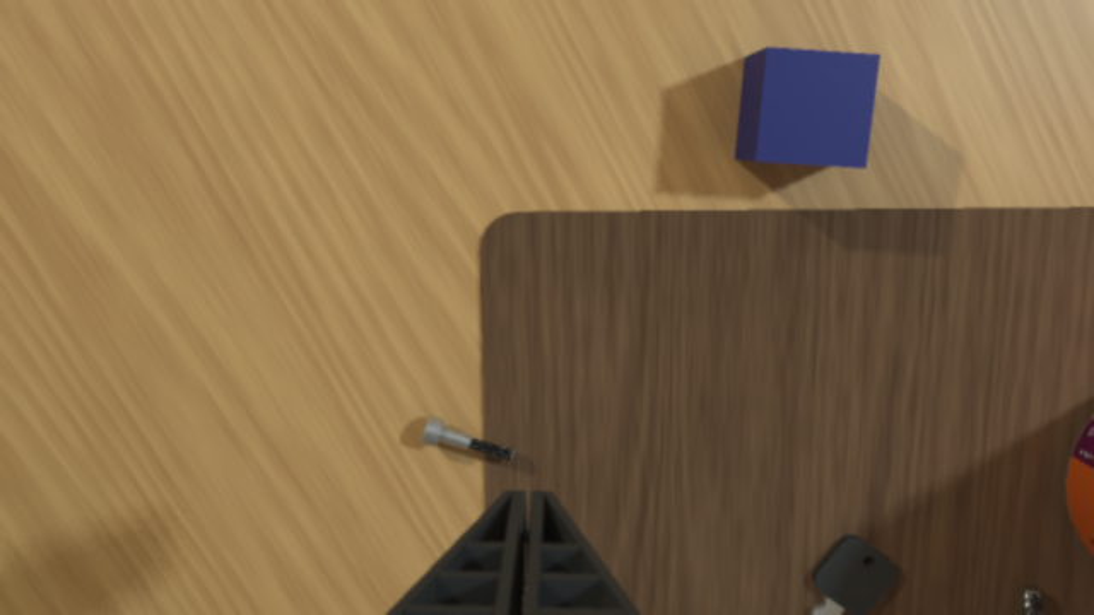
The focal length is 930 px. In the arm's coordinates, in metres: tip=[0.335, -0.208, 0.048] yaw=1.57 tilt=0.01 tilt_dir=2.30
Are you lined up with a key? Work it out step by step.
Key: at (852, 578)
Where the gripper would land: (540, 364)
Gap right in the image ≈ 0.104 m
Gap up in the image ≈ -0.071 m
Image right, in the arm's axes = (cos(yaw), sin(yaw)) = (cos(1.57), sin(1.57)) = (0.001, 1.000)
Image up, in the arm's axes = (-sin(yaw), cos(yaw)) = (-1.000, 0.001)
Move = gap right × image right + gap up × image up = 0.104 × (0.001, 1.000) + (-0.071) × (-1.000, 0.001) = (0.071, 0.104) m
Target = tip + move = (0.335, -0.208) + (0.071, 0.104) = (0.406, -0.104) m
Length of the move = √(0.071² + 0.104²) = 0.126 m
Lined up (within 0.02 m)? 0.126 ≥ 0.02, so no
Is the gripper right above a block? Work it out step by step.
Block: at (807, 106)
Where the gripper would land: (540, 364)
Gap right in the image ≈ 0.073 m
Gap up in the image ≈ 0.081 m
Image right, in the arm's axes = (cos(yaw), sin(yaw)) = (cos(1.57), sin(1.57)) = (0.001, 1.000)
Image up, in the arm's axes = (-sin(yaw), cos(yaw)) = (-1.000, 0.001)
Move = gap right × image right + gap up × image up = 0.073 × (0.001, 1.000) + 0.081 × (-1.000, 0.001) = (-0.081, 0.073) m
Target = tip + move = (0.335, -0.208) + (-0.081, 0.073) = (0.254, -0.135) m
Length of the move = √((-0.081)² + 0.073²) = 0.109 m
Lined up (within 0.02 m)? 0.109 ≥ 0.02, so no
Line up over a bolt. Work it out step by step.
Bolt: at (460, 439)
Where the gripper would land: (540, 364)
Gap right in the image ≈ -0.025 m
Gap up in the image ≈ -0.024 m
Image right, in the arm's axes = (cos(yaw), sin(yaw)) = (cos(1.57), sin(1.57)) = (0.001, 1.000)
Image up, in the arm's axes = (-sin(yaw), cos(yaw)) = (-1.000, 0.001)
Move = gap right × image right + gap up × image up = -0.025 × (0.001, 1.000) + (-0.024) × (-1.000, 0.001) = (0.024, -0.025) m
Target = tip + move = (0.335, -0.208) + (0.024, -0.025) = (0.359, -0.233) m
Length of the move = √(0.024² + (-0.025)²) = 0.035 m
Lined up before the move (within 0.02 m)? 0.035 ≥ 0.02, so no
